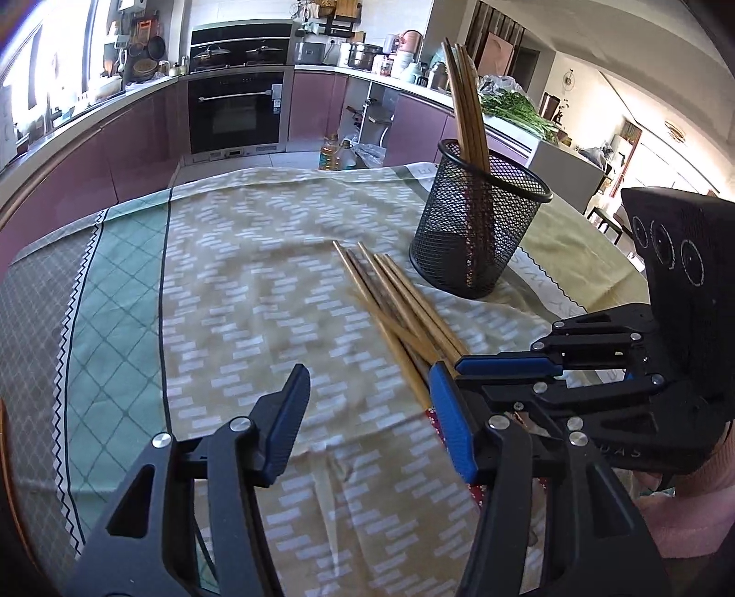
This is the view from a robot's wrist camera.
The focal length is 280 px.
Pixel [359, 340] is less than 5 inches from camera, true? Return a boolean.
False
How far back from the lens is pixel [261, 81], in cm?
153.0 centimetres
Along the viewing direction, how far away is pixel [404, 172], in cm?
34.2 centimetres
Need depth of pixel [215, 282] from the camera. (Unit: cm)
17.1 centimetres
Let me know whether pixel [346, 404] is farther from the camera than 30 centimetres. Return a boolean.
False
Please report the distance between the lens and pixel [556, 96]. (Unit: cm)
290.5 centimetres
